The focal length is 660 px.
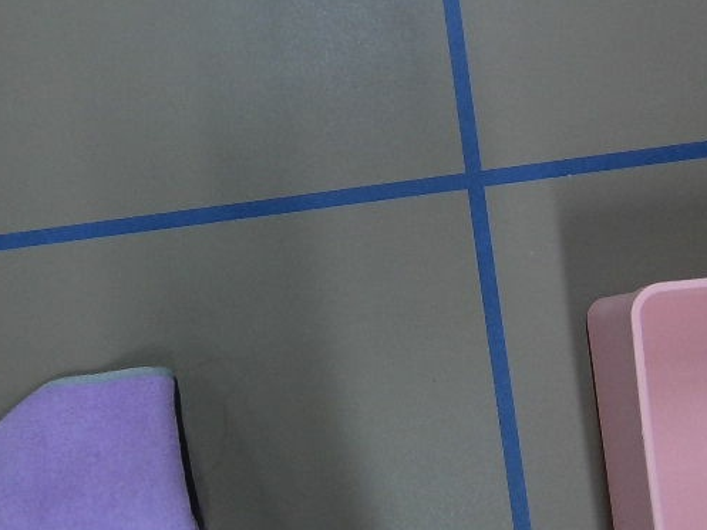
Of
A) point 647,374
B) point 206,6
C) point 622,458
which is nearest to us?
point 622,458

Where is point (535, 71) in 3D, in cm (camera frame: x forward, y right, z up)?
(40.2, 11.2, 11.9)

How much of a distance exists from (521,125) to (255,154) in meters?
0.166

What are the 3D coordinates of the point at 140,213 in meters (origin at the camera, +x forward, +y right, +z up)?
(0.413, -0.135, 0.032)

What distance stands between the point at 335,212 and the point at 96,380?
0.178 metres

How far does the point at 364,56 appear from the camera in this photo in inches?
16.09

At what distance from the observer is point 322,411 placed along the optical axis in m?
0.403

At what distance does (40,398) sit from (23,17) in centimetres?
24.5

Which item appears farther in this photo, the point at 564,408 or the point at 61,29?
the point at 61,29

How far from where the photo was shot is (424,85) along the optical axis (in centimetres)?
40.6

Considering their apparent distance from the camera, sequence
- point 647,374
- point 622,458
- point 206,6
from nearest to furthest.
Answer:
point 622,458, point 647,374, point 206,6

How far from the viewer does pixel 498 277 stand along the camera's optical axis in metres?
0.400

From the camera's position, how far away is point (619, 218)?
0.396 meters

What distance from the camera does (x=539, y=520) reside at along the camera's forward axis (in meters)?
0.393

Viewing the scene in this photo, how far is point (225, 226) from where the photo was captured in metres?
0.410

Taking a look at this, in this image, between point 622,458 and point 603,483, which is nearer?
point 622,458

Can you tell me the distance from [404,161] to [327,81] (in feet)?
0.230

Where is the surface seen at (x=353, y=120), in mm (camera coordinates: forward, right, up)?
(408, 0, 91)

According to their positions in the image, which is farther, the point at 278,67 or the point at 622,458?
the point at 278,67

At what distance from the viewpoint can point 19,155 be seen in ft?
1.374

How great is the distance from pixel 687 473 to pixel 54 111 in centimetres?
44.6

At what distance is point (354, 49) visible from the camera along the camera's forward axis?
409 mm

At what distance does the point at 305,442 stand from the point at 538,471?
140mm
